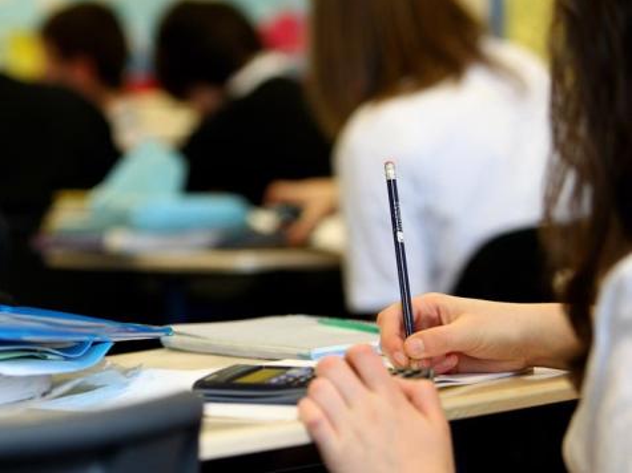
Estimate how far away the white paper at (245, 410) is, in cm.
147.8
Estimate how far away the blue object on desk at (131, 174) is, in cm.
349.2
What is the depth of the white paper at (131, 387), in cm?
163.1
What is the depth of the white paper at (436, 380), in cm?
164.5
